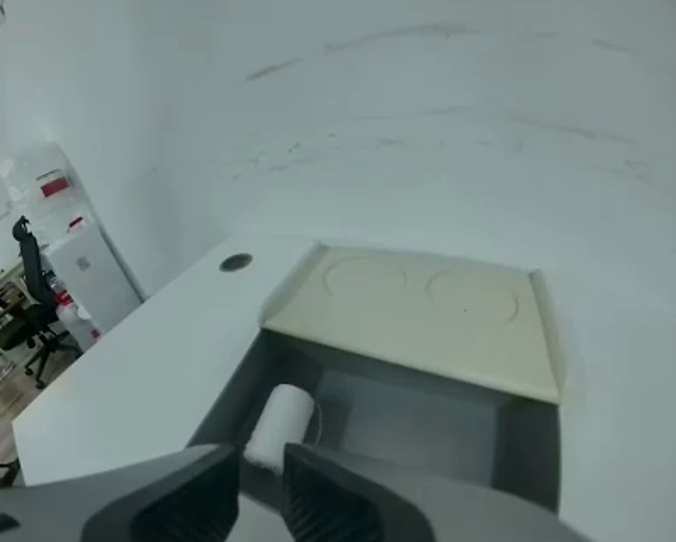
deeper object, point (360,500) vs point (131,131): Point (131,131)
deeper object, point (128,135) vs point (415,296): Point (128,135)
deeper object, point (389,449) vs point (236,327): Point (236,327)
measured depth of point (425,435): 0.186 m
